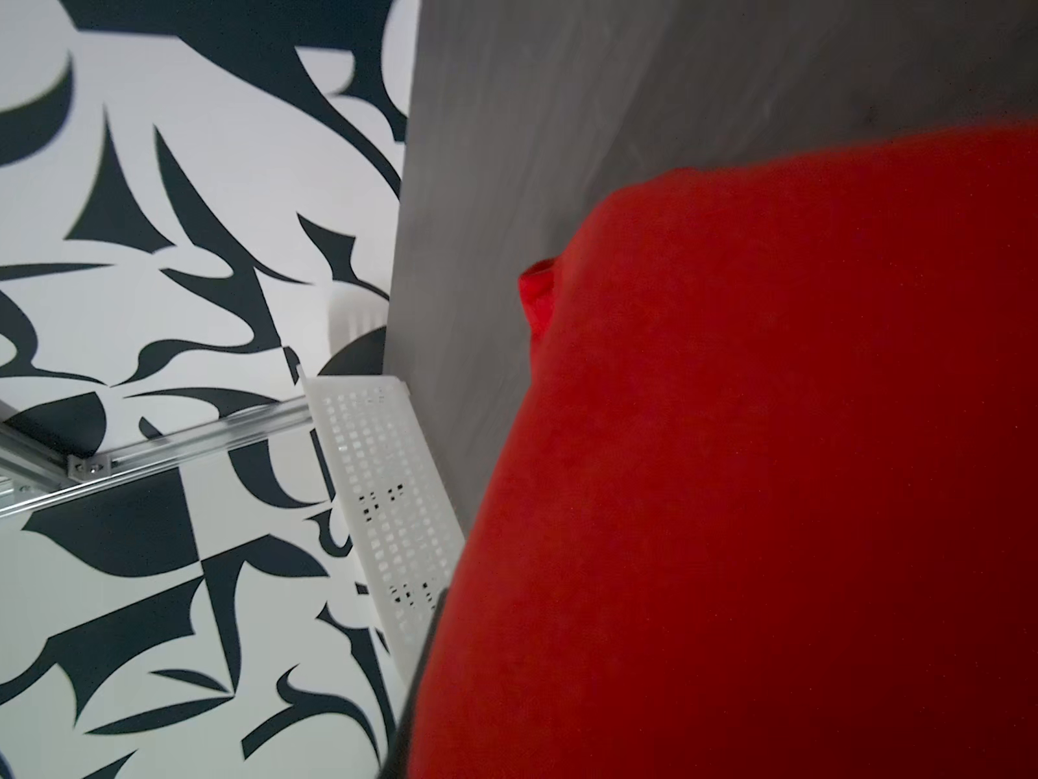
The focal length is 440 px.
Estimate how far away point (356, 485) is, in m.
0.41
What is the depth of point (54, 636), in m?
0.50
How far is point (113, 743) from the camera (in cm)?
48.2
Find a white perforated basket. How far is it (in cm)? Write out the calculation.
Pixel: (386, 480)
Endpoints: (350, 531), (447, 497)
Apparent size = √((447 − 350)² + (531 − 497)²) = 103 px
Physical size ≈ 10.1 cm
Depth = focal length × physical size ÷ apparent size = 440 × 10.1 ÷ 103 = 43.1 cm
